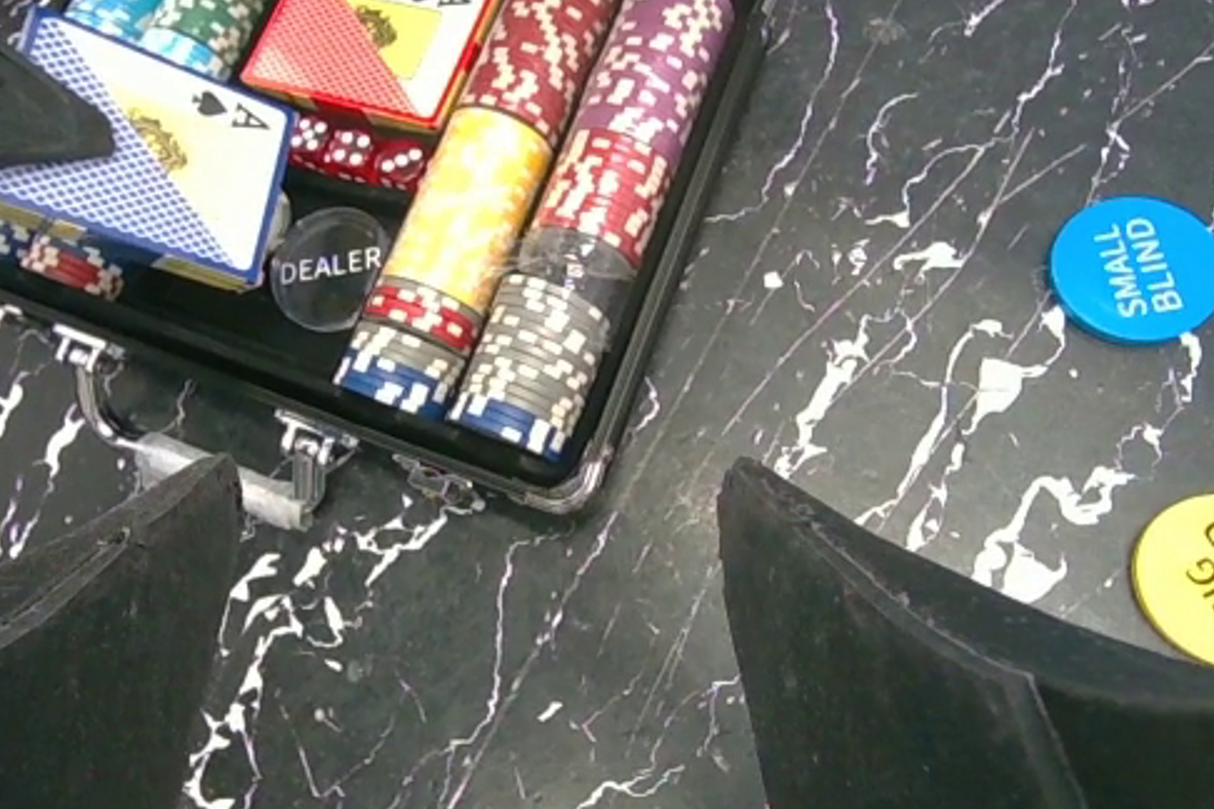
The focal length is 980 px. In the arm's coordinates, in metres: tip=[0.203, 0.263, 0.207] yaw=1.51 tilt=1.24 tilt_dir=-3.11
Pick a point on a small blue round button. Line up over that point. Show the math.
Small blue round button: at (1135, 265)
Where the gripper would land: (627, 616)
Gap right in the image ~ 0.170 m
Gap up in the image ~ 0.105 m
Image right, in the arm's axes = (cos(yaw), sin(yaw)) = (cos(1.51), sin(1.51)) = (0.061, 0.998)
Image up, in the arm's axes = (-sin(yaw), cos(yaw)) = (-0.998, 0.061)
Move = gap right * image right + gap up * image up = 0.170 * (0.061, 0.998) + 0.105 * (-0.998, 0.061) = (-0.094, 0.176) m
New position = tip + move = (0.203, 0.263) + (-0.094, 0.176) = (0.109, 0.439) m
Distance to move = sqrt((-0.094)**2 + 0.176**2) = 0.200 m
Already lined up (within 0.02 m)? 0.200 >= 0.02, so no
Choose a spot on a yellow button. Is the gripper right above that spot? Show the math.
Yellow button: at (1207, 560)
Where the gripper would land: (627, 616)
Gap right in the image ~ 0.171 m
Gap up in the image ~ 0.010 m
Image right, in the arm's axes = (cos(yaw), sin(yaw)) = (cos(1.51), sin(1.51)) = (0.061, 0.998)
Image up, in the arm's axes = (-sin(yaw), cos(yaw)) = (-0.998, 0.061)
Move = gap right * image right + gap up * image up = 0.171 * (0.061, 0.998) + 0.010 * (-0.998, 0.061) = (0.000, 0.171) m
New position = tip + move = (0.203, 0.263) + (0.000, 0.171) = (0.203, 0.434) m
Distance to move = sqrt(0.000**2 + 0.171**2) = 0.171 m
Lined up (within 0.02 m)? 0.171 >= 0.02, so no
